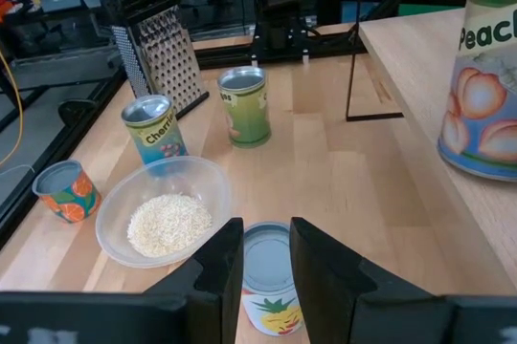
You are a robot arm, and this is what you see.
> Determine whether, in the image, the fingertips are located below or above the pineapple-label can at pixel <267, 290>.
Above.
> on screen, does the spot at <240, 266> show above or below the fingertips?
Below.
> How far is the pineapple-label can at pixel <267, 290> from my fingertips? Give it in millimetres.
About 133 mm.
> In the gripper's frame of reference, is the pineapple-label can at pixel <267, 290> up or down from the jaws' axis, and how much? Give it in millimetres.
100 mm down.
